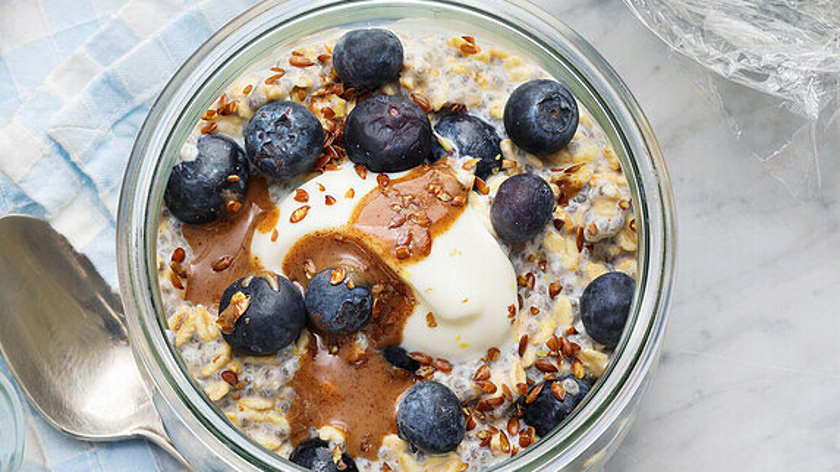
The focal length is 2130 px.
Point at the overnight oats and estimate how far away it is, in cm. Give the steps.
Position in the image: (395, 252)
Edge pixels: (156, 255), (636, 252)
Apparent span = √((636 − 156)² + (255 − 252)²) = 480 px
Actual span ≈ 9.5 cm
Depth = focal length × actual span ÷ apparent span = 2130 × 9.5 ÷ 480 = 42.2 cm
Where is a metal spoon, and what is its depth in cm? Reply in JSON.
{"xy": [118, 408], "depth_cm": 47.0}
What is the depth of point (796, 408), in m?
0.483
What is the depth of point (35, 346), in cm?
47.1
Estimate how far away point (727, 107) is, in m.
0.487
